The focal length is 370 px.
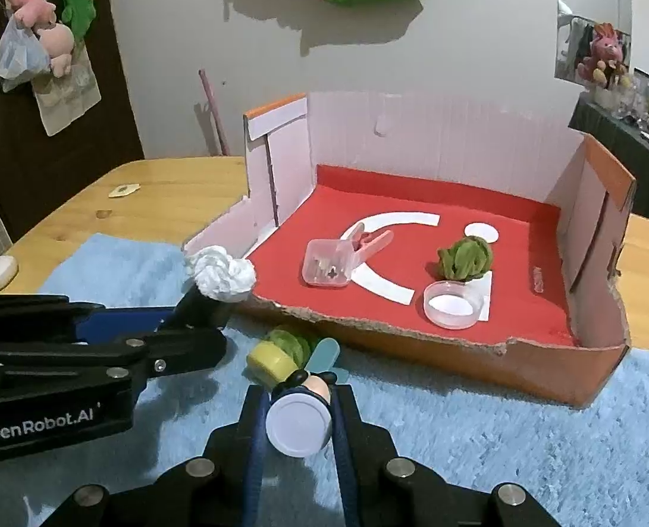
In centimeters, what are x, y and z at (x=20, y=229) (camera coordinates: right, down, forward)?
(-111.4, -16.2, 101.3)

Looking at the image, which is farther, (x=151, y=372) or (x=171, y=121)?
(x=171, y=121)

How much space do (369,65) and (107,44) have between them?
3.778 ft

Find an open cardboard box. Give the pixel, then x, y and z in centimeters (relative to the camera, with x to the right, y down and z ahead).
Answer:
(419, 344), at (4.6, 3.8, 16.9)

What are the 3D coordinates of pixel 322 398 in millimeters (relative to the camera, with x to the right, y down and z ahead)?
(0, 41, 106)

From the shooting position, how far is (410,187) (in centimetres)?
35.8

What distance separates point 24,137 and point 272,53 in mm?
973

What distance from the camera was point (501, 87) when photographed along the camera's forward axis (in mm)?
1039

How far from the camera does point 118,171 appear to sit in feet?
1.862

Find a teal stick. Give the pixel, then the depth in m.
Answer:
(325,355), 0.179 m

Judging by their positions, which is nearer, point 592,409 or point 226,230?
point 592,409

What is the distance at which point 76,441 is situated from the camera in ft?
0.246

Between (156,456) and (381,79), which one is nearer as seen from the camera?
(156,456)

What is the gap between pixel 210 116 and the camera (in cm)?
143.2

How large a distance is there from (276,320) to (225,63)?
138.2 cm

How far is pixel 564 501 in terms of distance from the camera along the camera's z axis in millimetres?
126

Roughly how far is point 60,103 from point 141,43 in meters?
0.456

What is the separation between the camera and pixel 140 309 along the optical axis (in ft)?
0.536

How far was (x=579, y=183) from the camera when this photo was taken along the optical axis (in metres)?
0.275
